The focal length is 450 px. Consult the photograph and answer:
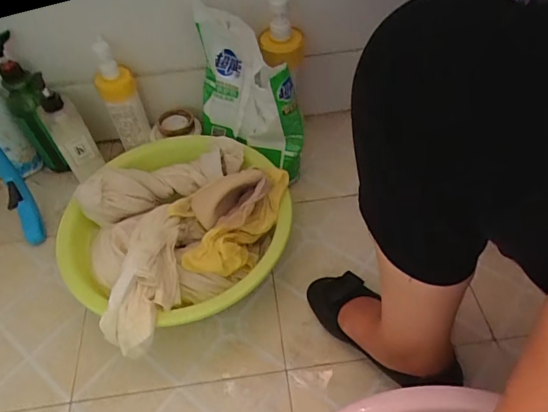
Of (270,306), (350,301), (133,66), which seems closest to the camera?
(350,301)

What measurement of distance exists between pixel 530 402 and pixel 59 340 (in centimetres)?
61.8

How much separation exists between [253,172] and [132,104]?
322 mm

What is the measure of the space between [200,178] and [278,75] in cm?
22.0

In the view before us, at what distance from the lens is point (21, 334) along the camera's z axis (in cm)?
69.7

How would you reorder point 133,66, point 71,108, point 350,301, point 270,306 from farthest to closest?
1. point 133,66
2. point 71,108
3. point 270,306
4. point 350,301

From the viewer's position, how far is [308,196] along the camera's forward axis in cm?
84.6

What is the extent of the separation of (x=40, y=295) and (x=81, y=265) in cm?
15.8

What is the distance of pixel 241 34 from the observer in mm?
658

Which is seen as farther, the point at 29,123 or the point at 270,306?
the point at 29,123

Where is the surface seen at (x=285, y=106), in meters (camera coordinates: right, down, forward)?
(0.019, -0.159, 0.710)

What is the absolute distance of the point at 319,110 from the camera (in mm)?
1287

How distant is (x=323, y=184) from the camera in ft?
2.811

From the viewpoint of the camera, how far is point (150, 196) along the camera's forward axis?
738mm

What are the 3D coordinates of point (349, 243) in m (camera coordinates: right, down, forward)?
(0.132, 0.066, 0.781)

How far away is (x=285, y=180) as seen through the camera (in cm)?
70.6

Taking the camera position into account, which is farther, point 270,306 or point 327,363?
point 270,306

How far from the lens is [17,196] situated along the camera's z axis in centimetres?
78.6

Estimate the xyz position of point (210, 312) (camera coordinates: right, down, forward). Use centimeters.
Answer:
(-8.2, 13.7, 57.8)

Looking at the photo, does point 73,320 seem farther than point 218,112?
No

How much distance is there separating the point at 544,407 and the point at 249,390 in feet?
1.281

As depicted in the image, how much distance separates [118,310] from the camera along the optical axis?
56.9 centimetres

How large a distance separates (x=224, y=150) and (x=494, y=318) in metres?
0.522
